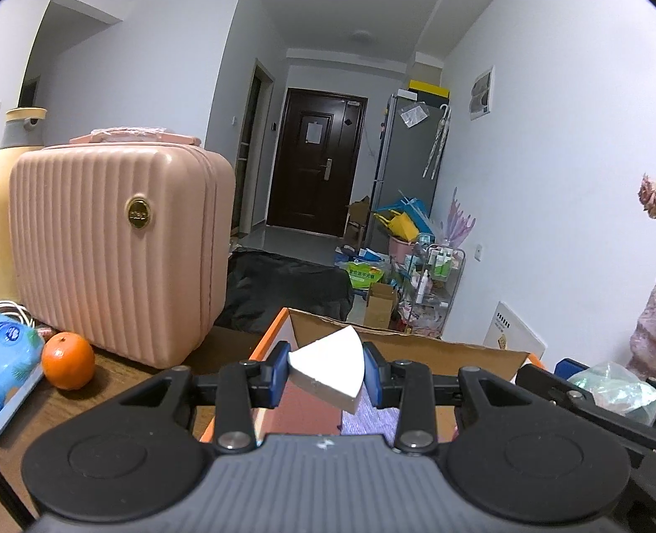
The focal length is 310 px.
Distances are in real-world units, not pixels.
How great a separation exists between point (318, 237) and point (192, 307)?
14.070ft

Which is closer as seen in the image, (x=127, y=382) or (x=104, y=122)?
(x=127, y=382)

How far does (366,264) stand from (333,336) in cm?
245.1

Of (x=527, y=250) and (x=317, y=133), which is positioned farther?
(x=317, y=133)

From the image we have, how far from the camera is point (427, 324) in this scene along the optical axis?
191.6 cm

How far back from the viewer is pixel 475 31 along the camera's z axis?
1783 mm

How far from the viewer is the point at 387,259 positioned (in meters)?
2.643

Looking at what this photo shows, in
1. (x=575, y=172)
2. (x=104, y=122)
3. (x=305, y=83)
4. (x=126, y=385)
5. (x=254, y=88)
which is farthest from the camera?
(x=305, y=83)

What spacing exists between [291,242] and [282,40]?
2757mm

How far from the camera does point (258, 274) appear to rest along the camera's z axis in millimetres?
1115

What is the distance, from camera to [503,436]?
5.4 centimetres

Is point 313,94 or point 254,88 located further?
point 313,94

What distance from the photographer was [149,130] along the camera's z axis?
290 millimetres

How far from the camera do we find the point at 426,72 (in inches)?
113.24

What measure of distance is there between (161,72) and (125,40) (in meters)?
0.724

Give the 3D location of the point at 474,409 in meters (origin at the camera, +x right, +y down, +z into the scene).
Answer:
(0.040, 0.038, 0.071)

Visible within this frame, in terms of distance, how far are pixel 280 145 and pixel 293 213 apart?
1040 mm

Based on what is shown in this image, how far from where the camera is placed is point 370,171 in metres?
4.336

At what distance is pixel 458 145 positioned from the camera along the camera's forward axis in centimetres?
216.0

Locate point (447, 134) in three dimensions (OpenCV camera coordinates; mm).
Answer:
(1063, -1178, 2461)

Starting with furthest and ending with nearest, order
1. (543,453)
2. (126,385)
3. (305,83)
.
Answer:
(305,83) → (126,385) → (543,453)

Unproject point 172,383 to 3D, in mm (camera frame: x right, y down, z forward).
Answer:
(-47, 36, 82)

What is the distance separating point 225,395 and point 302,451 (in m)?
0.034
